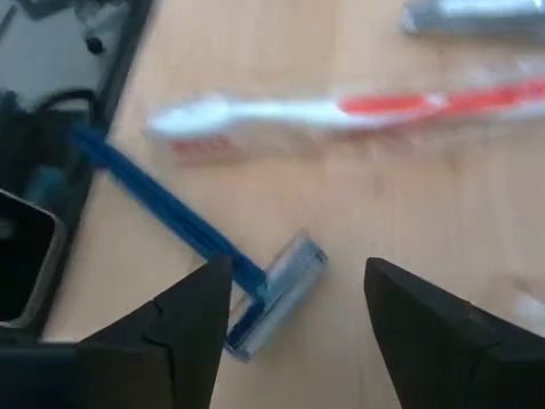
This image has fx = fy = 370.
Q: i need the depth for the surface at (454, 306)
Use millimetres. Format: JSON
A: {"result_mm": 74}
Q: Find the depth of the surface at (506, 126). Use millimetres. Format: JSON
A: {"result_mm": 119}
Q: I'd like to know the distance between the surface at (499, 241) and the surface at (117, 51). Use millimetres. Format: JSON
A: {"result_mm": 190}
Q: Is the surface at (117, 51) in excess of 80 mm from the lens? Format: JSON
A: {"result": true}
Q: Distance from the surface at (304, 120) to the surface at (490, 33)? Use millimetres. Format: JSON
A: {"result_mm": 75}
